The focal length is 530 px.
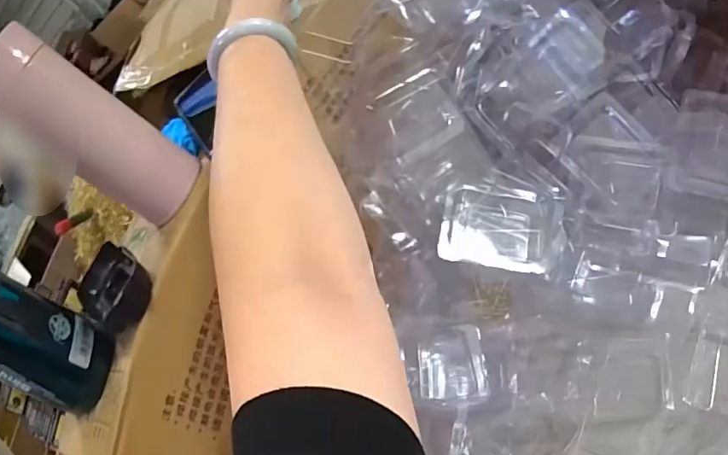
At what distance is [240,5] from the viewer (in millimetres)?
347

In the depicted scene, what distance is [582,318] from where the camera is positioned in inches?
16.41

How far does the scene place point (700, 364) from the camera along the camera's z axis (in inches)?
13.80

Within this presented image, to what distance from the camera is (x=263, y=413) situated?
192mm

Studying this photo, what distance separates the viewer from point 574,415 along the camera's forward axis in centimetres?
38.8

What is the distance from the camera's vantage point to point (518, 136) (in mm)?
450

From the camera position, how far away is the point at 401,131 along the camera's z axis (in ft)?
1.57

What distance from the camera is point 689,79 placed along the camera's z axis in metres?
0.42
